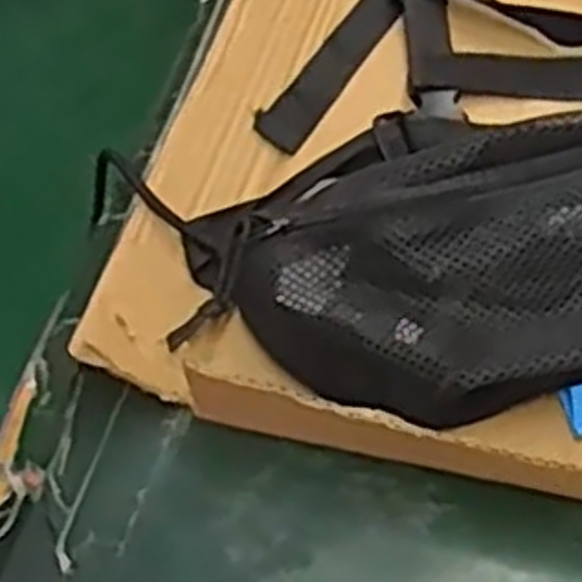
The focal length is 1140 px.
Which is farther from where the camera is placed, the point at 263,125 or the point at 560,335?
the point at 263,125

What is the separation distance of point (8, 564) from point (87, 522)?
0.111 feet

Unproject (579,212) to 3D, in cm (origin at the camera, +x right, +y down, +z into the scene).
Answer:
(12.1, -3.3, 46.8)

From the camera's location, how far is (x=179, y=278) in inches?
20.29

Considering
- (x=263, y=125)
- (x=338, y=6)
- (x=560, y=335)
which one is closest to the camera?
(x=560, y=335)

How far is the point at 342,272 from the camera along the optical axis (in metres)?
0.483

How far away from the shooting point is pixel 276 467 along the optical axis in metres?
0.479

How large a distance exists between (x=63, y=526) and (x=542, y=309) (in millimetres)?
214

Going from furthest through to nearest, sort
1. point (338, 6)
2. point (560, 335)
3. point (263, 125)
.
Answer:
point (338, 6) > point (263, 125) > point (560, 335)

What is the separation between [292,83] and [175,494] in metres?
0.227

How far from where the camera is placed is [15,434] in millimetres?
498

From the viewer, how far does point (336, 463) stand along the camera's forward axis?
18.72 inches

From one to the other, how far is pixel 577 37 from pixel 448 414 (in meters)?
0.242

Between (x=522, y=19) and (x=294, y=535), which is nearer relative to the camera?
(x=294, y=535)

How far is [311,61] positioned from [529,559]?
0.285m

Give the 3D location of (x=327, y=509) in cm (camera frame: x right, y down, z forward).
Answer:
(1.5, 8.9, 46.6)

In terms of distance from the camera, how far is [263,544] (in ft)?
1.508

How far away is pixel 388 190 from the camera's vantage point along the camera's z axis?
1.540 ft

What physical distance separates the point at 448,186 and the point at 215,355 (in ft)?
0.415

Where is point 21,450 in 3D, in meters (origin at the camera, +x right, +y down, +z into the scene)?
(-0.112, 0.067, 0.492)

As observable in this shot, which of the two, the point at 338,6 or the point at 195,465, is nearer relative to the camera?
the point at 195,465

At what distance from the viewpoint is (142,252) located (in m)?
0.512

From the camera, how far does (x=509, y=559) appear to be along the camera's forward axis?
44.8cm
